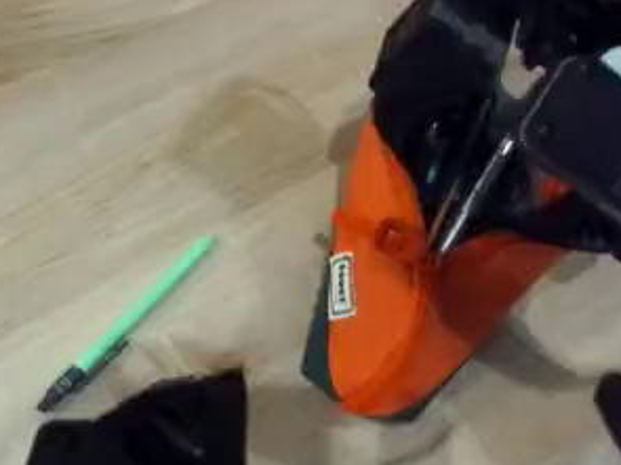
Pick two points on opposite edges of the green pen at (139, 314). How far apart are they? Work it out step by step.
True size ≈ 14.5 cm
Endpoints: (41, 411), (214, 242)
Size in the image = √((214 - 41)² + (411 - 242)²) = 242 px
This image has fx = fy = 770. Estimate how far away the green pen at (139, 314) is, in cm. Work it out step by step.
Distance = focal length × true size / size in the image = 770 × 14.5 / 242 = 46.1 cm
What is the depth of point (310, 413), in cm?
46.7
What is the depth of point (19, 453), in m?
0.45
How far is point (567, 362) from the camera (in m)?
0.49
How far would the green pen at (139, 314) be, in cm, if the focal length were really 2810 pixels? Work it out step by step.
Distance = focal length × true size / size in the image = 2810 × 14.5 / 242 = 168.4 cm
